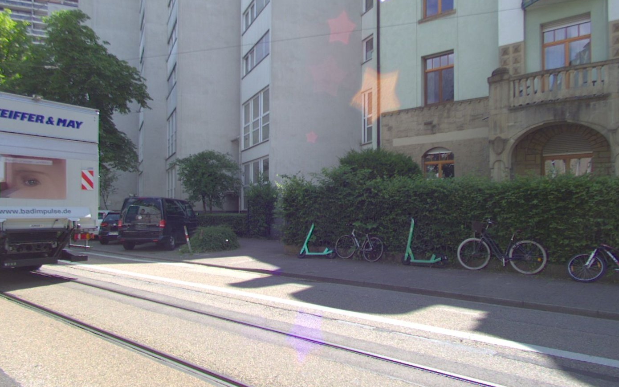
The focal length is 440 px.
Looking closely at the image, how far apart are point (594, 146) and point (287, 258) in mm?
9807

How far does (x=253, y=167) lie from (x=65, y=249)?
18.4 metres

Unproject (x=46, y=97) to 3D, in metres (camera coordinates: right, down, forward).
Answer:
(-4.63, -1.64, 7.62)

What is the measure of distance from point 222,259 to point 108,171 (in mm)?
5500

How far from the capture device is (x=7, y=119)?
7055 mm

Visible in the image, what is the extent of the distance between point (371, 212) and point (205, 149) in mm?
19035

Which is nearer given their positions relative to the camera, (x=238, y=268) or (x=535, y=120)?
(x=238, y=268)

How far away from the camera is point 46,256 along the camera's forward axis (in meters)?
7.83

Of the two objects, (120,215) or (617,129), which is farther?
(617,129)

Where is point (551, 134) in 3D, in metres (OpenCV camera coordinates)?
(7.66, -1.81, 14.47)

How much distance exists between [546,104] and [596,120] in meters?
1.30

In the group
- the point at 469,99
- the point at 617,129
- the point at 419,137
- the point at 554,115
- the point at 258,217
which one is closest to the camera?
the point at 617,129

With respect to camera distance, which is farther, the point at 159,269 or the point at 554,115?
the point at 554,115

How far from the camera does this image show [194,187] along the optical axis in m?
24.5

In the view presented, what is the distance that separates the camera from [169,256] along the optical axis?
1429 centimetres

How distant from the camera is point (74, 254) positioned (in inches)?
327

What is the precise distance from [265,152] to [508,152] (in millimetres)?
13258

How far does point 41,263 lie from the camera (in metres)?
7.54

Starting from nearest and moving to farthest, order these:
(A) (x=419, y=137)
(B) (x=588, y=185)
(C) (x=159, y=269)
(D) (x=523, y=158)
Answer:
(B) (x=588, y=185), (C) (x=159, y=269), (D) (x=523, y=158), (A) (x=419, y=137)

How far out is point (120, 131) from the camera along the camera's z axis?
8.78m

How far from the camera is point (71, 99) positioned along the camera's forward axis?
796 centimetres

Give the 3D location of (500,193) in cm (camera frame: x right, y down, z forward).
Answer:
(426, 0, 1012)

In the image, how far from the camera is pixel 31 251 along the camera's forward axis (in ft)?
24.4
